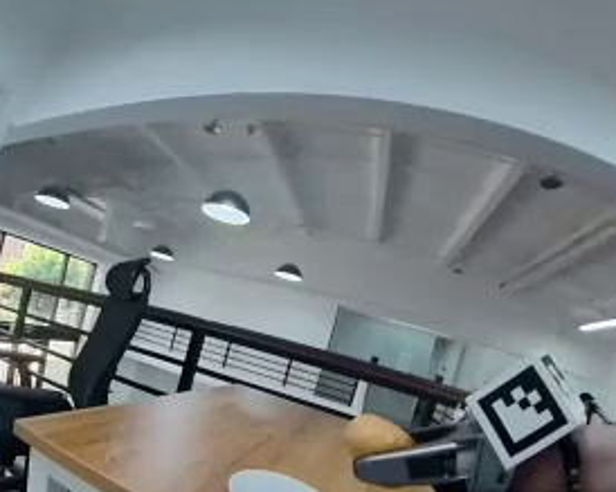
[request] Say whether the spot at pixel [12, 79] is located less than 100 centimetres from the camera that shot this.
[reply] No.
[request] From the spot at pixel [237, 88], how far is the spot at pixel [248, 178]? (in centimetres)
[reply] 359.0 centimetres.
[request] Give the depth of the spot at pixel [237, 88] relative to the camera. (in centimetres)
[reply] 176.2 centimetres.
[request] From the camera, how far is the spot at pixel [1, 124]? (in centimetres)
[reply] 205.4 centimetres.
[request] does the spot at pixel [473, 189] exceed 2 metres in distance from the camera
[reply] Yes.
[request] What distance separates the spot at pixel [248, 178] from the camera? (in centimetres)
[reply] 530.3 centimetres.
